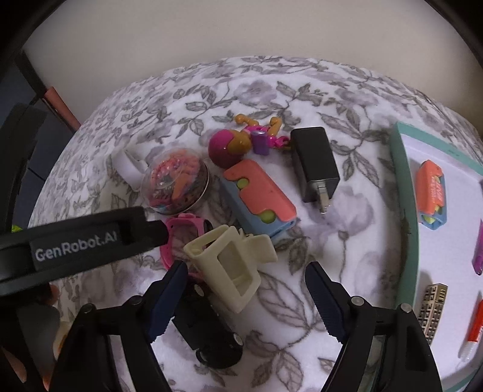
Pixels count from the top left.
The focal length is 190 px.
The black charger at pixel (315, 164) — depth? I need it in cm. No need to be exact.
The depth is 12 centimetres.

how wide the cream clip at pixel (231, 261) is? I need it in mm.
It's about 47 millimetres across.

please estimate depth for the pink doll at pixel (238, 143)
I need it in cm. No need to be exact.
About 15 centimetres.

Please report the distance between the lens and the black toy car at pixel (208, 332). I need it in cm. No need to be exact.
The depth is 10 centimetres.

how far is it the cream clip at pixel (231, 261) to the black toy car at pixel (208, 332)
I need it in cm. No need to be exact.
Approximately 5 centimetres.

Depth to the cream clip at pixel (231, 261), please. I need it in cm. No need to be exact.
Its depth is about 12 centimetres.

